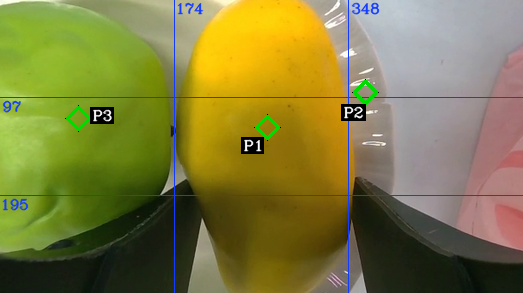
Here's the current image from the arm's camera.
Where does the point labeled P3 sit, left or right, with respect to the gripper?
Left
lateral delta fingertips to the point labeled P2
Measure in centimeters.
Right: 5.0 cm
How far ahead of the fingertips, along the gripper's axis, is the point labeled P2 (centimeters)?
5.7 cm
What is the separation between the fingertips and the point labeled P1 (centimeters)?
4.9 cm
